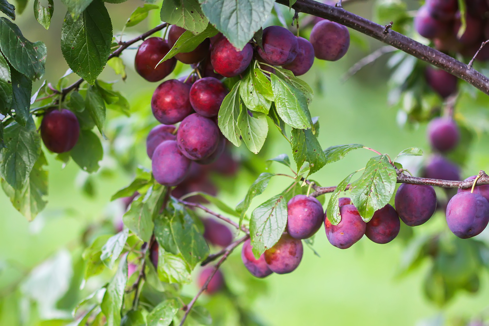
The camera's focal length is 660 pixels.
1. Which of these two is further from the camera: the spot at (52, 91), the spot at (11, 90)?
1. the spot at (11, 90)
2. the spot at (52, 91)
2
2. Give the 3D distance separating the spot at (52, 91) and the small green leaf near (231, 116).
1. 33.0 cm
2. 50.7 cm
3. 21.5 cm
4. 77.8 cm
3
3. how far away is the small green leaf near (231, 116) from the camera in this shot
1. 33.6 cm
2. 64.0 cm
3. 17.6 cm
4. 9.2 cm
2
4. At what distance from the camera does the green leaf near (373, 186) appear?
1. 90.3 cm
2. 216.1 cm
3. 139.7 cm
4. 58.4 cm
4
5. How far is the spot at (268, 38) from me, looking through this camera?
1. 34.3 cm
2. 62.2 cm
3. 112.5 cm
2
